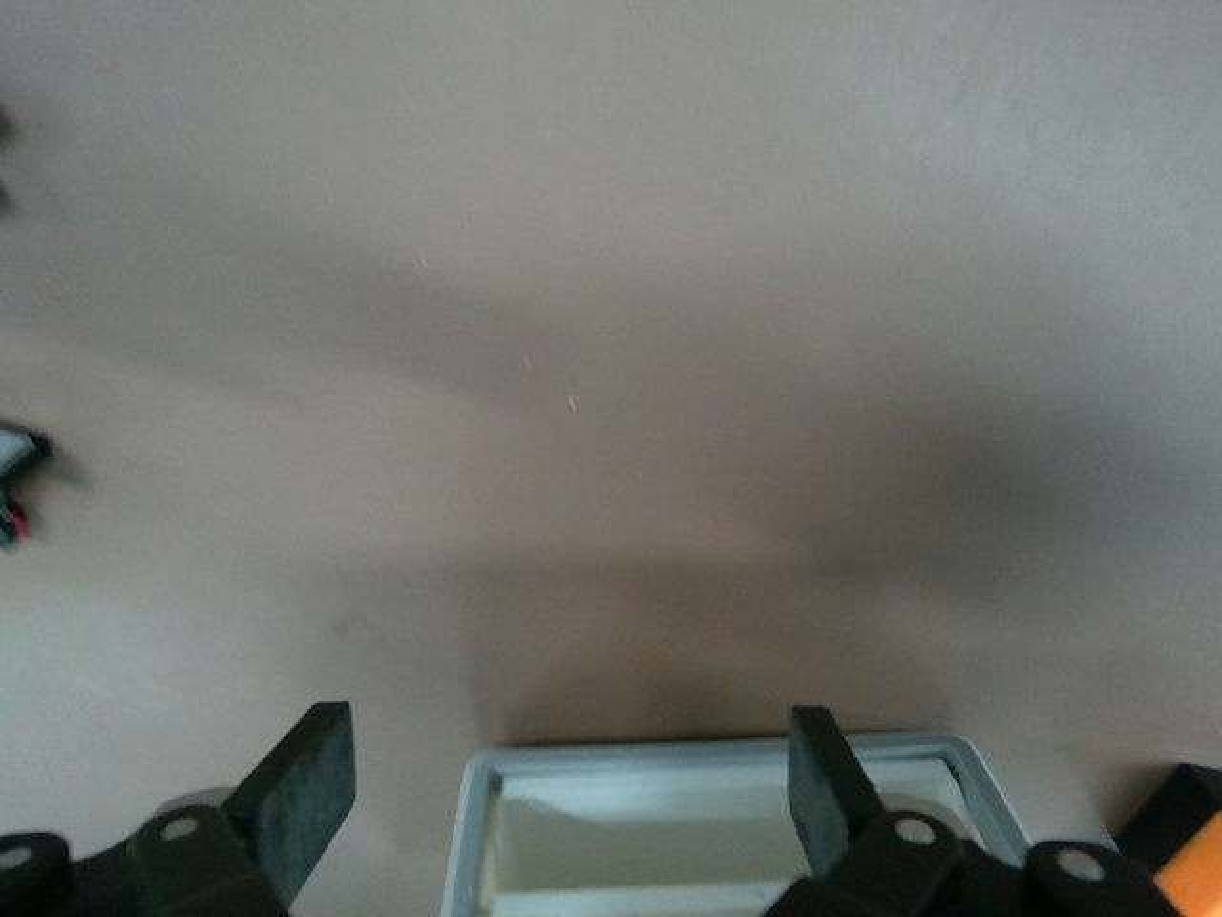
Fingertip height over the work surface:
186 millimetres
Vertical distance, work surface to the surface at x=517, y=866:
46 millimetres
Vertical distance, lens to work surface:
301 millimetres
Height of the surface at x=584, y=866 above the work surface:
37 millimetres
